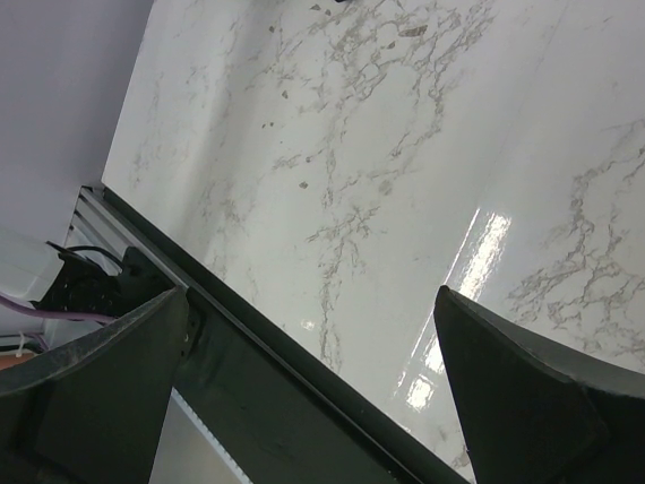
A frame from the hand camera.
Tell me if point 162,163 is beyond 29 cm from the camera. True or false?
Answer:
True.
